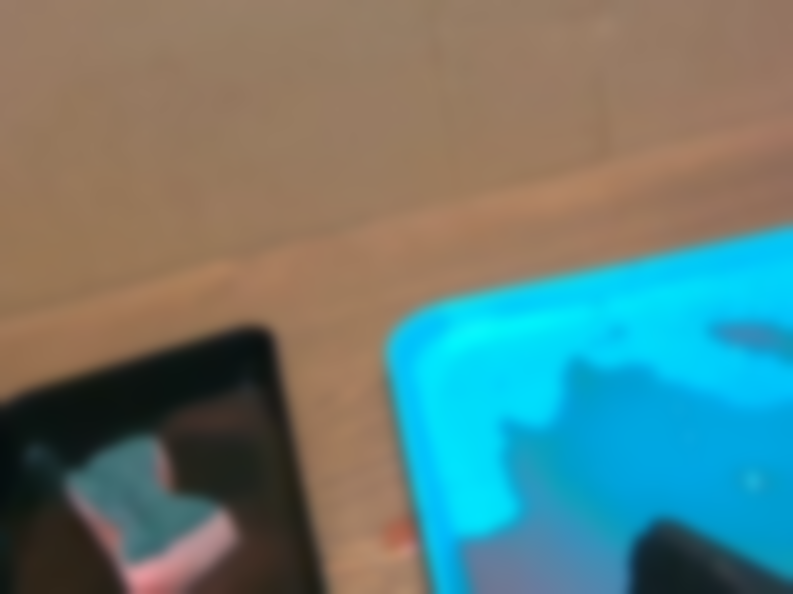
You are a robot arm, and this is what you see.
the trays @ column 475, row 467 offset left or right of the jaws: Right 8 cm
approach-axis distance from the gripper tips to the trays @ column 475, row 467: 18 cm
